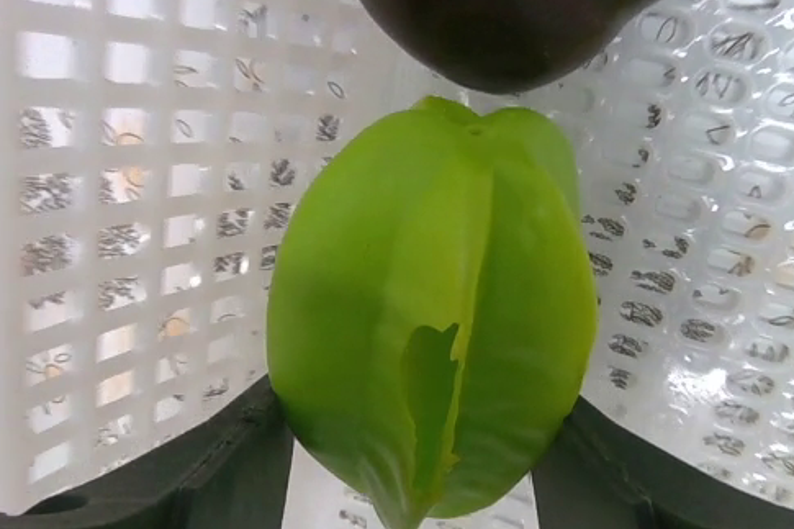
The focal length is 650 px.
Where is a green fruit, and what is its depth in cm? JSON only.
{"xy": [431, 320], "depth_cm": 9.6}
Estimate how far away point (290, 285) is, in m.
0.105
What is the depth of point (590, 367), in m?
0.174
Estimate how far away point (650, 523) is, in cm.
7.0
